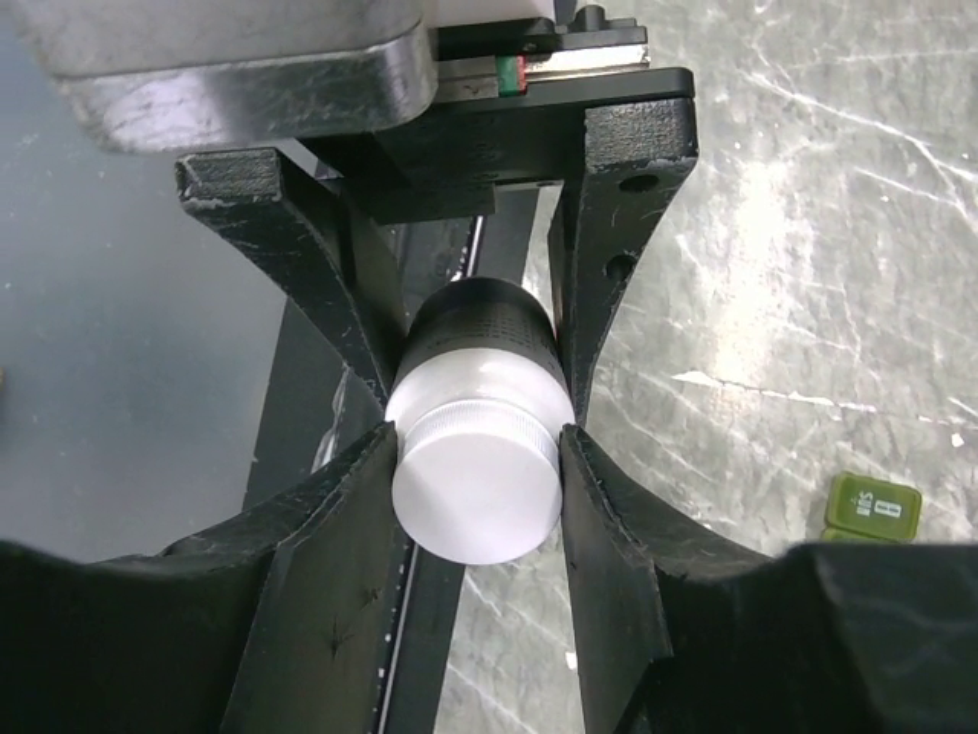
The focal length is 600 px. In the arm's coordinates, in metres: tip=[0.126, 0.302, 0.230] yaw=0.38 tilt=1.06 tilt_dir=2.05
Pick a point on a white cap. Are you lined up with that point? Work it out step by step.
White cap: at (477, 477)
Going straight down, the gripper lands at: (478, 438)
Gap right in the image: about 0.004 m
Gap up in the image: about -0.009 m
Image right, in the arm's axes = (cos(yaw), sin(yaw)) = (cos(0.38), sin(0.38)) = (0.929, 0.371)
Image up, in the arm's axes = (-sin(yaw), cos(yaw)) = (-0.371, 0.929)
Move = gap right * image right + gap up * image up = 0.004 * (0.929, 0.371) + (-0.009) * (-0.371, 0.929) = (0.007, -0.007) m
Target = tip + move = (0.126, 0.302) + (0.007, -0.007) = (0.133, 0.295) m
Length of the move = sqrt(0.007^2 + (-0.007)^2) = 0.010 m
Lined up (within 0.02 m)? 0.010 < 0.02, so yes
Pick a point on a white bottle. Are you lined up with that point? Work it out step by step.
White bottle: at (480, 409)
Going straight down, the gripper lands at: (478, 438)
Gap right in the image: about 0.004 m
Gap up in the image: about 0.006 m
Image right, in the arm's axes = (cos(yaw), sin(yaw)) = (cos(0.38), sin(0.38)) = (0.929, 0.371)
Image up, in the arm's axes = (-sin(yaw), cos(yaw)) = (-0.371, 0.929)
Move = gap right * image right + gap up * image up = 0.004 * (0.929, 0.371) + 0.006 * (-0.371, 0.929) = (0.001, 0.007) m
Target = tip + move = (0.126, 0.302) + (0.001, 0.007) = (0.127, 0.309) m
Length of the move = sqrt(0.001^2 + 0.007^2) = 0.007 m
Lined up (within 0.02 m)? 0.007 < 0.02, so yes
